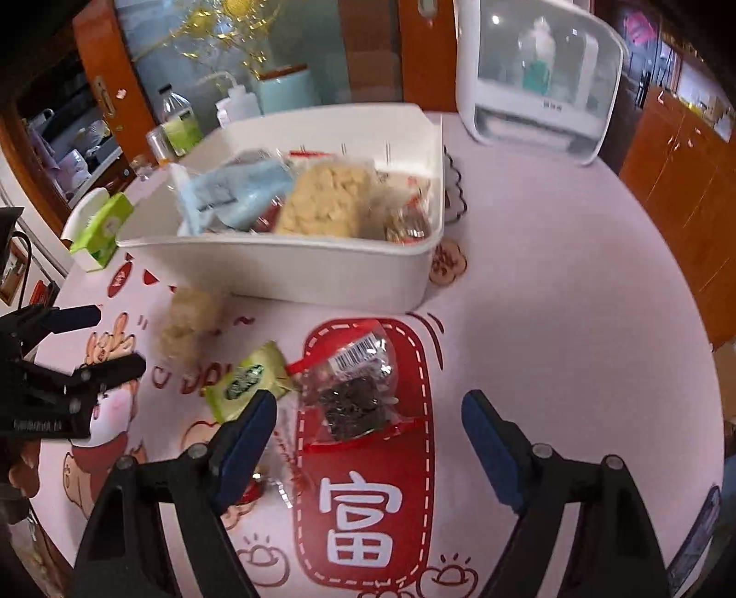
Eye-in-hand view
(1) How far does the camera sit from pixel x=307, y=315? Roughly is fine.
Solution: Roughly 23 cm
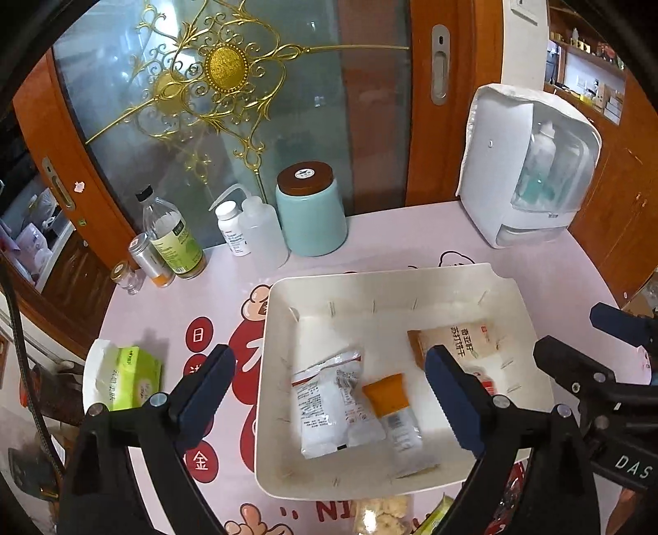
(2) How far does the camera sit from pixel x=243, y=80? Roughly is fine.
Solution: Roughly 28 cm
